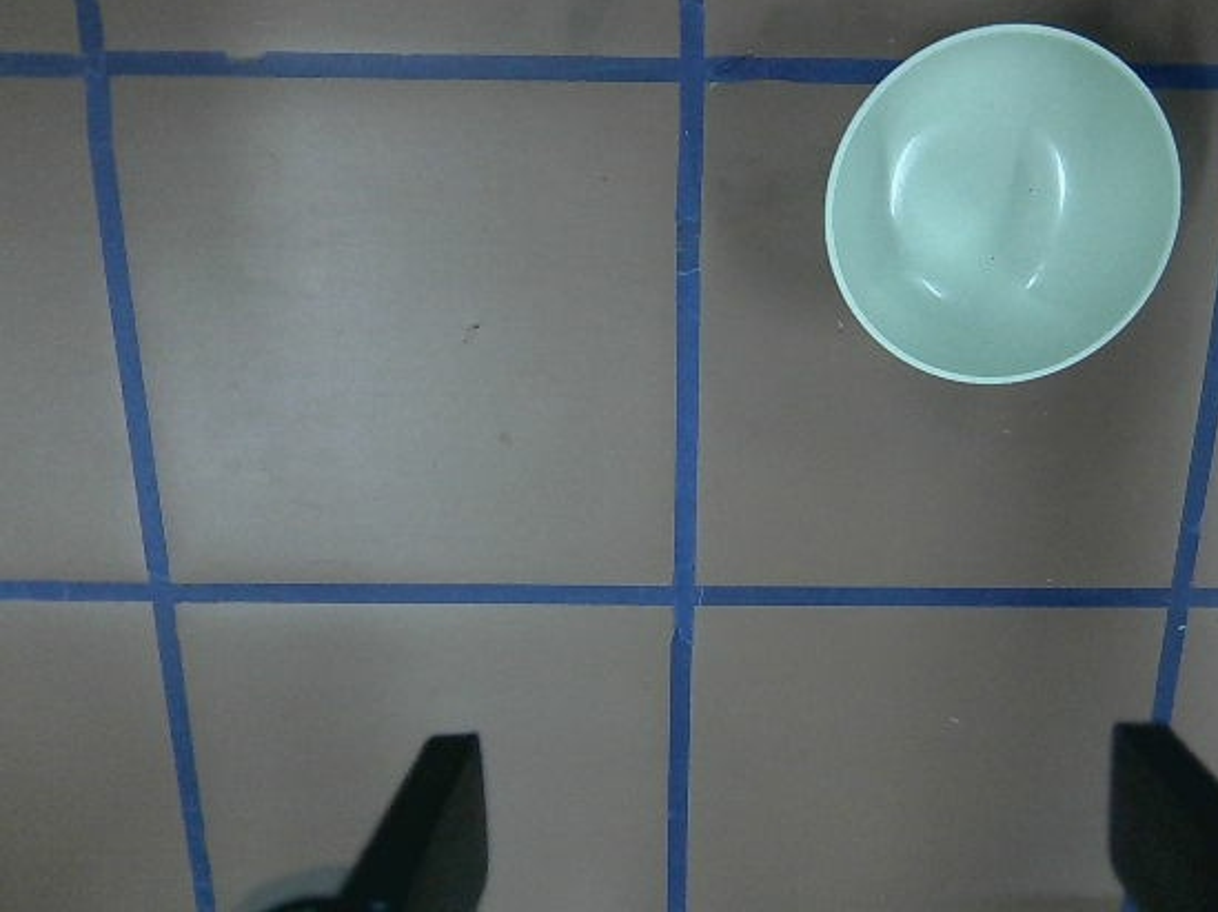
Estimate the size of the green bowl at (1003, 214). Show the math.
Real size ≈ 13.6 cm
Opposite edges: (1002, 25), (1002, 382)
Size in the image = 382 - 25 = 357 px
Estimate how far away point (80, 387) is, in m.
0.460
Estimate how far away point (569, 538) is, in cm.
48.4
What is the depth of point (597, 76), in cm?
42.9
